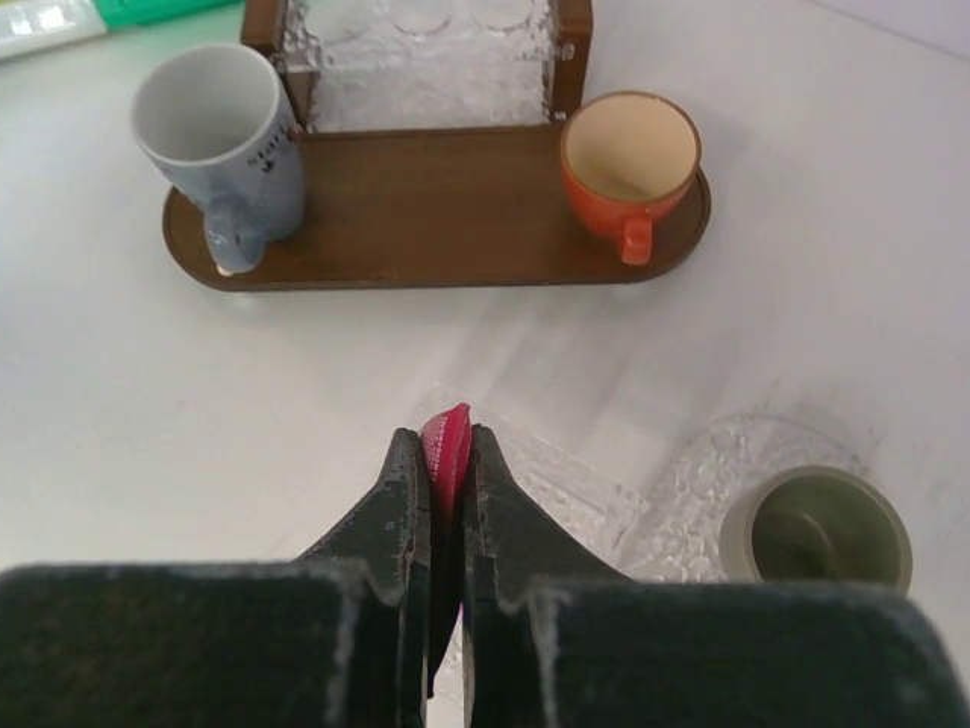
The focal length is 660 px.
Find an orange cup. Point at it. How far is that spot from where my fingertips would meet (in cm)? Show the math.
Where the fingertips would meet: at (449, 438), depth: about 14.9 cm
Orange cup: at (632, 143), depth: about 31.3 cm
Ahead = object depth - fingertip depth = 31.3 - 14.9 = 16.4 cm
Right of the fingertips: about 8.6 cm
Down from the fingertips: about -12.3 cm
Straight-line distance = sqrt(ahead^2 + right^2 + down^2) = sqrt(16.4^2 + 8.6^2 + (-12.3)^2) = 22.2 cm
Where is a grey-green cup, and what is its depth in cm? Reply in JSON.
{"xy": [811, 530], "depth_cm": 30.1}
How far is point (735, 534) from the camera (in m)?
0.279
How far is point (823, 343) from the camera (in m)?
0.347
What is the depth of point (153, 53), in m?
0.454
